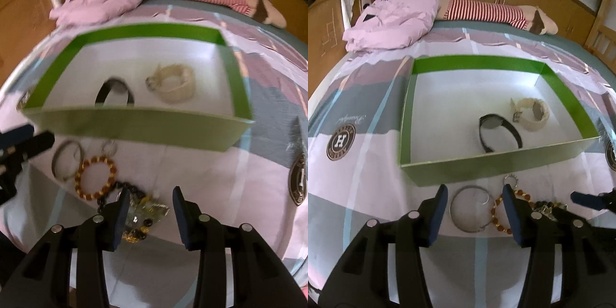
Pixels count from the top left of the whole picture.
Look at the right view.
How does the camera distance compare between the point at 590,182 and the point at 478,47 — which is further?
the point at 478,47

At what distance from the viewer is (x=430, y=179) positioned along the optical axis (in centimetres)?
16.0

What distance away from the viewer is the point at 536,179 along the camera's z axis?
0.632 feet

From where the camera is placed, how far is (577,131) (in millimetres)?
197

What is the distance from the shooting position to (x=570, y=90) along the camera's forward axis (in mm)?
193

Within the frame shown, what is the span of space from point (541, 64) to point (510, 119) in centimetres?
16.0

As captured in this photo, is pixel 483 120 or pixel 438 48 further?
pixel 438 48

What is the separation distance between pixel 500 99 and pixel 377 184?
0.857ft

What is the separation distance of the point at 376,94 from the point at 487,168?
0.288 metres

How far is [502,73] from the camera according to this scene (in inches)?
10.29

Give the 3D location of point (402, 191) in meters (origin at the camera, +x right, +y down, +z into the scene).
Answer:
(-0.078, 0.049, 0.178)

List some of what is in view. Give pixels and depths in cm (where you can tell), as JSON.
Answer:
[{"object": "striped cushion", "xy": [486, 11]}, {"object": "checked sheet", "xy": [344, 179]}, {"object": "small ring", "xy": [511, 178]}, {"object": "black watch", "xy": [498, 135], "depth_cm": 22.5}, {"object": "cream band", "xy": [533, 113]}, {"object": "lilac quilt", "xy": [389, 26]}]

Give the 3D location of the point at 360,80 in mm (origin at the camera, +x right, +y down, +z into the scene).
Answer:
(-288, -199, 294)

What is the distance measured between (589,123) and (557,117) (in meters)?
0.086

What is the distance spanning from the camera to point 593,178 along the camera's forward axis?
0.629 ft

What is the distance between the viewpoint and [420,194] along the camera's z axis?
179 millimetres

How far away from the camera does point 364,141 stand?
21.2 cm

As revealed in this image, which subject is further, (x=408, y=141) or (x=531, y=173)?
(x=531, y=173)
